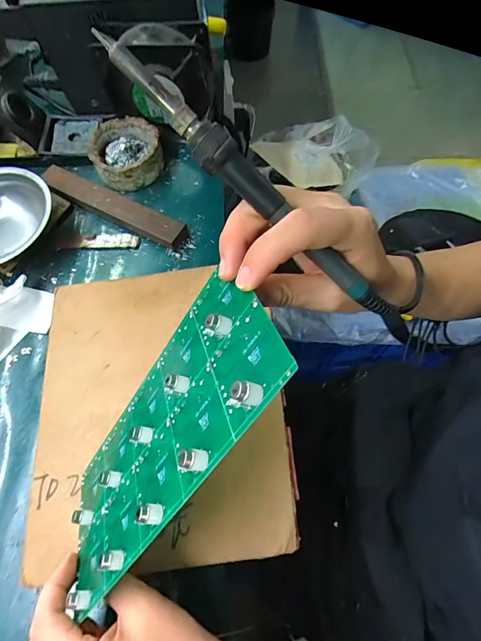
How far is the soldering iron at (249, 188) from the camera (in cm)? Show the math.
Opposite edges: (114, 39), (401, 342)
Physical span across the view ≈ 21.1 cm
Span in the image = sqrt((401 - 114)^2 + (342 - 39)^2) = 417 px
Focal length ≈ 380 px
Distance = focal length * physical span / span in the image = 380 * 21.1 / 417 = 19.2 cm
